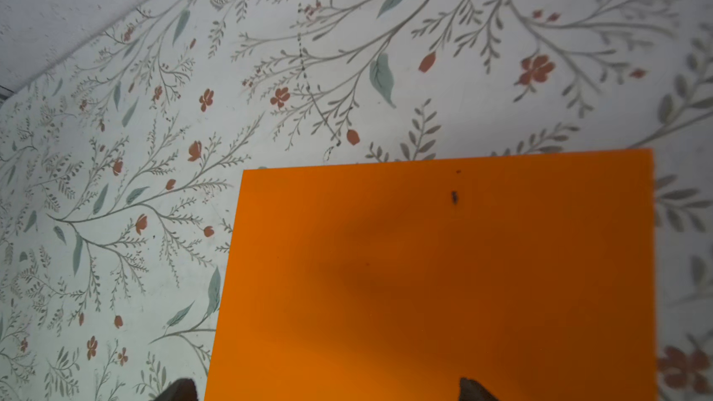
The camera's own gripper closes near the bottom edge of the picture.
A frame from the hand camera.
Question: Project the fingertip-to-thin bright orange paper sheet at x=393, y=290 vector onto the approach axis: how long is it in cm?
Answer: 4.6 cm

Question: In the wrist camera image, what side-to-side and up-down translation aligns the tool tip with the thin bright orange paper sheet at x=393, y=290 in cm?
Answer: 3.2 cm right, then 0.6 cm up

